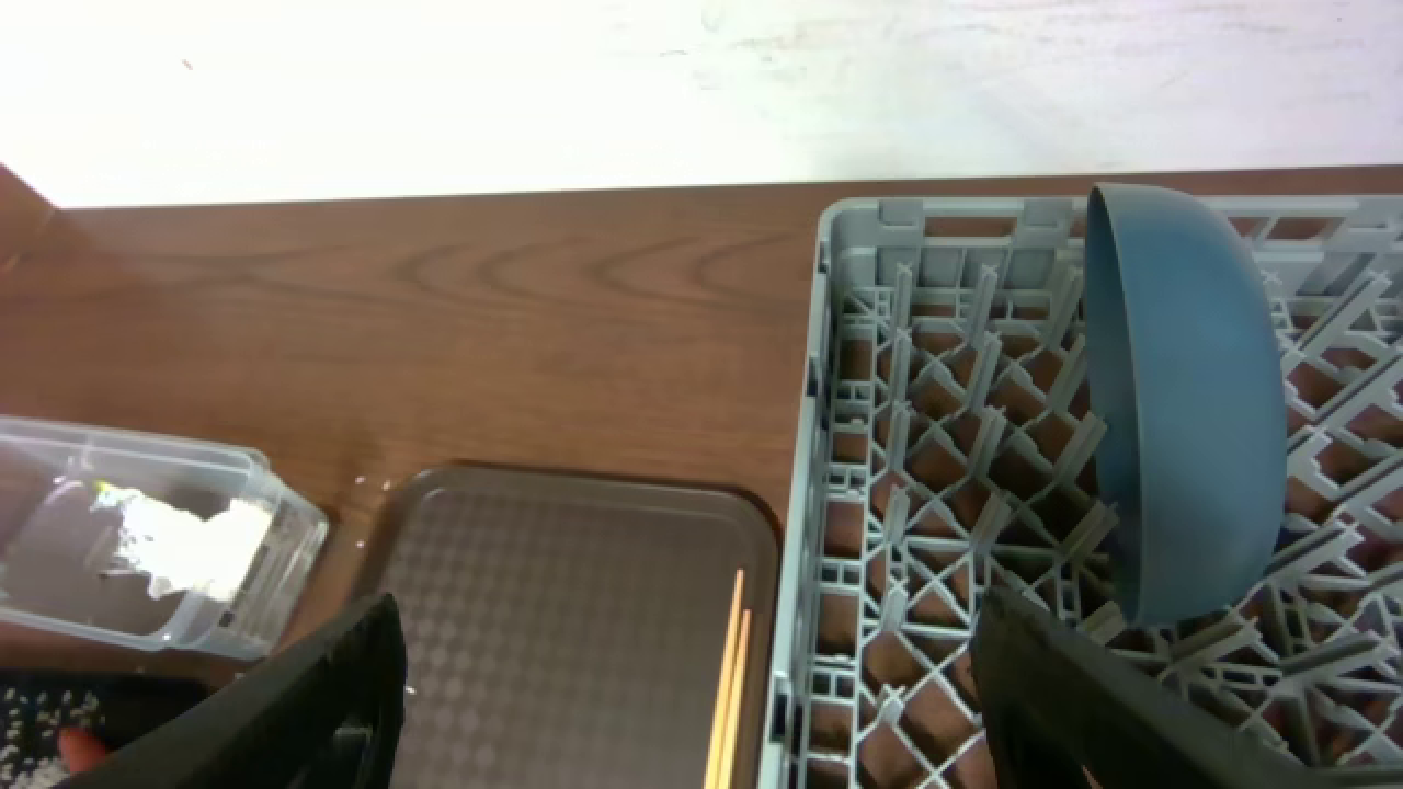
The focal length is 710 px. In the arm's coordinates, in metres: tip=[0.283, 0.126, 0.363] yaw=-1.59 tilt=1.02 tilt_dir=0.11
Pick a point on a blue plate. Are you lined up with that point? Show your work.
Blue plate: pixel (1180, 338)
Where the gripper would land if lowered vertically: below the picture
Offset right in the picture ≈ 0.143 m
Offset up in the picture ≈ 0.126 m
Picture right, in the arm's axes = (cos(yaw), sin(yaw)) = (cos(-1.59), sin(-1.59)) = (-0.019, -1.000)
Picture up, in the arm's axes = (-sin(yaw), cos(yaw)) = (1.000, -0.019)
Move = offset right × picture right + offset up × picture up = 0.143 × (-0.019, -1.000) + 0.126 × (1.000, -0.019) = (0.123, -0.145) m
Target = tip + move = (0.283, 0.126) + (0.123, -0.145) = (0.406, -0.019) m
Length of the move = √(0.123² + (-0.145)²) = 0.190 m
Lined up (within 0.02 m)? 0.190 ≥ 0.02, so no
